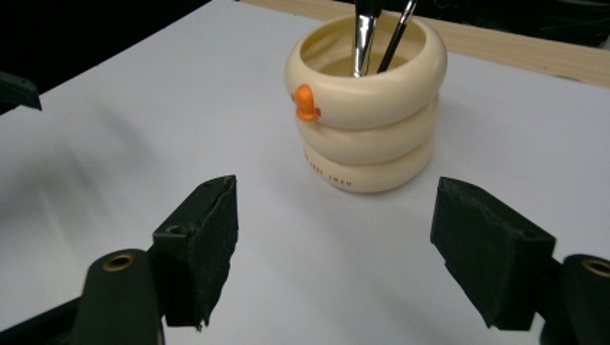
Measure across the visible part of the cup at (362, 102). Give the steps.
Real size ≈ 9.4 cm
Edges: (294, 102), (439, 102)
Apparent size = 439 − 294 = 145 px
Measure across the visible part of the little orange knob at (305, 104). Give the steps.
Real size ≈ 2.0 cm
Edges: (299, 87), (311, 120)
Apparent size = √((311 − 299)² + (120 − 87)²) = 35 px
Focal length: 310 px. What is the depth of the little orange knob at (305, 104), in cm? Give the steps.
Depth = focal length × real size / apparent size = 310 × 2.0 / 35 = 17.7 cm
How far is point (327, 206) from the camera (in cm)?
24.0
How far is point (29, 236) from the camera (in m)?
0.286
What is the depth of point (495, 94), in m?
0.282
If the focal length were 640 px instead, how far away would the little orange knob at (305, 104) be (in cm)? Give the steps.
Depth = focal length × real size / apparent size = 640 × 2.0 / 35 = 36.6 cm
